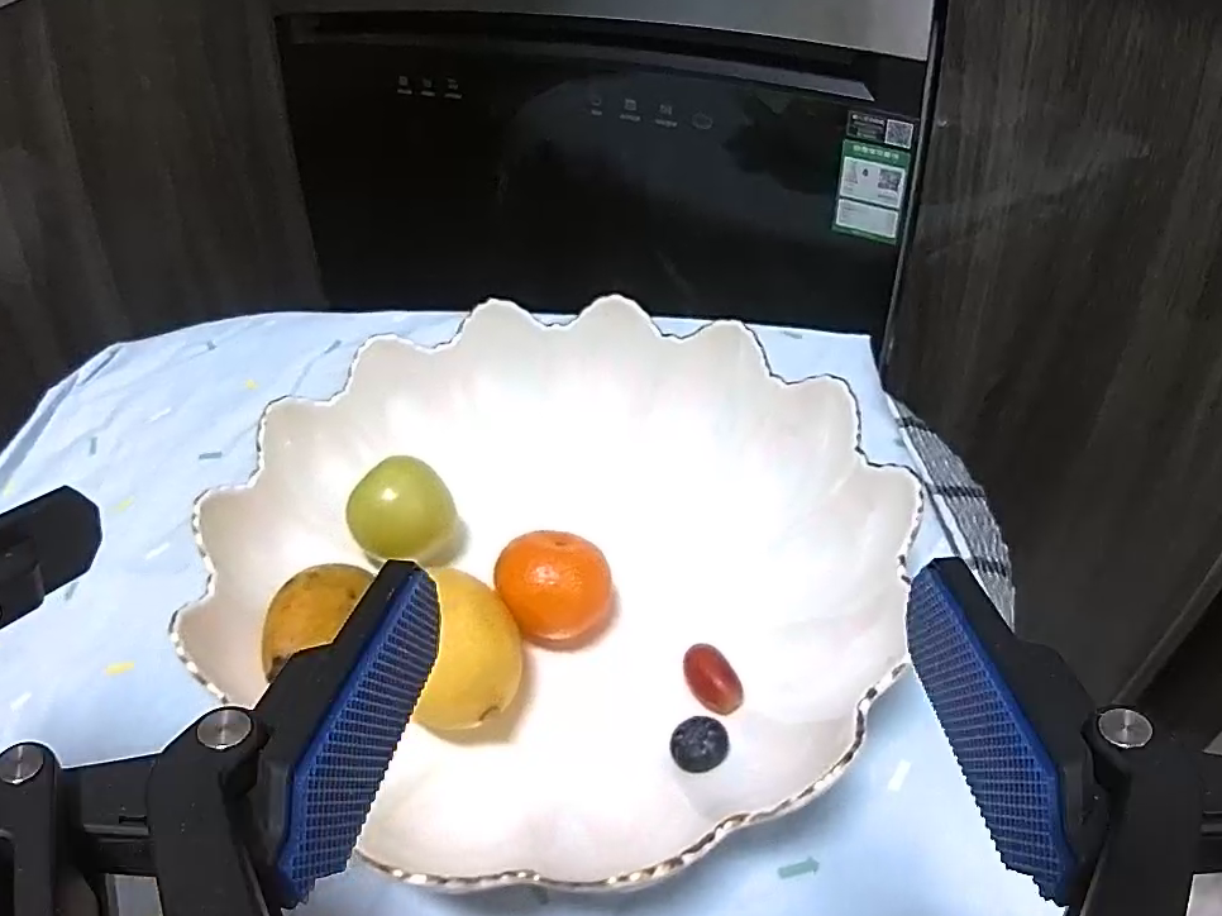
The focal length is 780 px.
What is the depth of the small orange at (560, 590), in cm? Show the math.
Actual size ~ 4.5 cm
Edges: (526, 534), (587, 634)
Apparent size = sqrt((587 - 526)**2 + (634 - 534)**2) = 117 px
Depth = focal length * actual size / apparent size = 780 * 4.5 / 117 = 30.0 cm
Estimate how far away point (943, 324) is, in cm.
51.3
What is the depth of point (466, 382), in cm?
37.6
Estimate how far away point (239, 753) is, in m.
0.068
